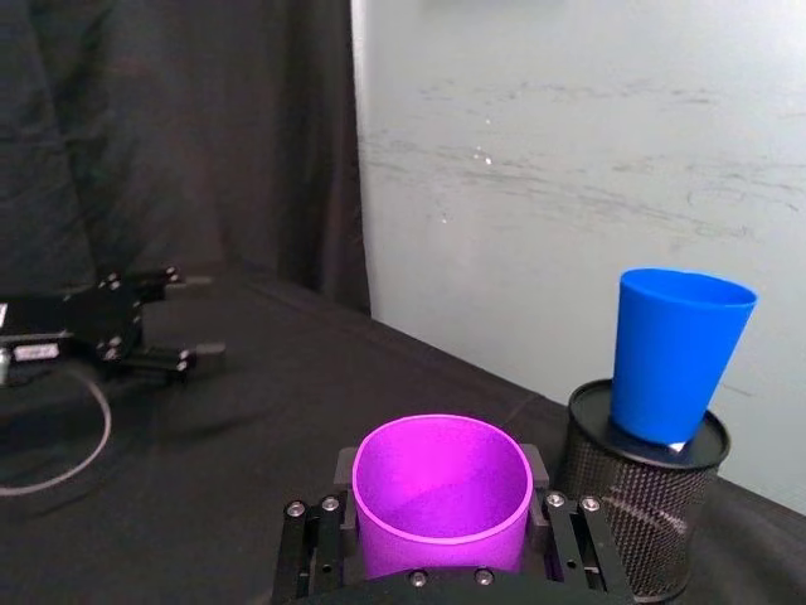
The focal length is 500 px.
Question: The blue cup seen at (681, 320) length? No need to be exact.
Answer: ~0.10 metres

